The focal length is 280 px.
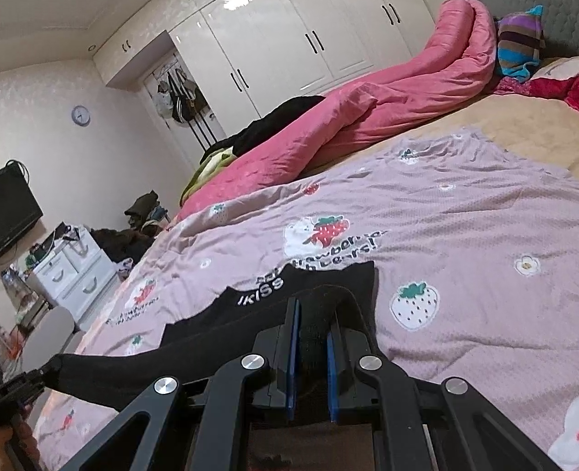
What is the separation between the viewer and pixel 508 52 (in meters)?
0.70

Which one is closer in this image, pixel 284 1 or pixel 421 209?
pixel 421 209

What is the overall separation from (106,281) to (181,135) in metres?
2.34

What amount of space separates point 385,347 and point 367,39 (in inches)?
108.11

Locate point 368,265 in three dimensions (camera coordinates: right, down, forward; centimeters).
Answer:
(11.1, 4.2, 38.5)

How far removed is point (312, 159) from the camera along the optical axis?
0.96 m

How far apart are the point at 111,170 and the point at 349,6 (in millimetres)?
2793

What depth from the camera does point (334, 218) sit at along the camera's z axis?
0.59m

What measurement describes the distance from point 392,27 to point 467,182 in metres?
2.52

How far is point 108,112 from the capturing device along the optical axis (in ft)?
8.12

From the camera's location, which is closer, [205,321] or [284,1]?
[205,321]

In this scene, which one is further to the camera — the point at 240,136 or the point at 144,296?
the point at 240,136

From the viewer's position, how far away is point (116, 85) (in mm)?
2628

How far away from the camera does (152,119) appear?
3188mm

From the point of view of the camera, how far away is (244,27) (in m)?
2.13

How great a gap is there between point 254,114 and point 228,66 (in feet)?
1.89

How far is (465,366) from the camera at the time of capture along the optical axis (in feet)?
0.66

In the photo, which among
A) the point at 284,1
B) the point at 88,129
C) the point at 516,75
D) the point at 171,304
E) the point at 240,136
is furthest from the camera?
the point at 88,129

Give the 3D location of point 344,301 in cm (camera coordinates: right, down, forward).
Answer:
(2.5, 3.0, 12.2)

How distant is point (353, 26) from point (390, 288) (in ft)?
8.77

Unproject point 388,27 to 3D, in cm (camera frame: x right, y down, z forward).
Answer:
(89.1, -197.3, 199.8)

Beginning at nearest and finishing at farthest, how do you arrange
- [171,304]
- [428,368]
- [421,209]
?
[428,368] → [421,209] → [171,304]

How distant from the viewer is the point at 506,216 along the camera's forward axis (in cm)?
30.3
